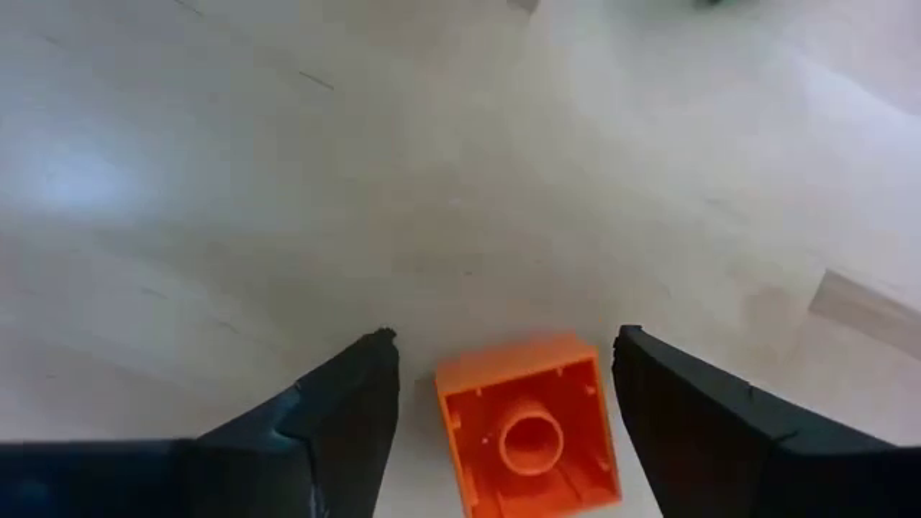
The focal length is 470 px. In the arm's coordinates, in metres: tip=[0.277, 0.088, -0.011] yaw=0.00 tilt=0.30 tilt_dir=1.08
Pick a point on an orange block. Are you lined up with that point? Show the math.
Orange block: pixel (525, 423)
Where the gripper would land: (507, 344)
Gap right in the picture: about 0.000 m
Gap up in the picture: about -0.012 m
Picture right, in the arm's axes = (cos(yaw), sin(yaw)) = (cos(0.00), sin(0.00)) = (1.000, 0.000)
Picture up, in the arm's axes = (-sin(yaw), cos(yaw)) = (0.000, 1.000)
Move = gap right * picture right + gap up * picture up = 0.000 * (1.000, 0.000) + (-0.012) * (0.000, 1.000) = (0.000, -0.012) m
New position = tip + move = (0.277, 0.088) + (0.000, -0.012) = (0.277, 0.076) m
Distance to move = sqrt(0.000^2 + (-0.012)^2) = 0.012 m
Lined up (within 0.02 m)? 0.012 < 0.02, so yes
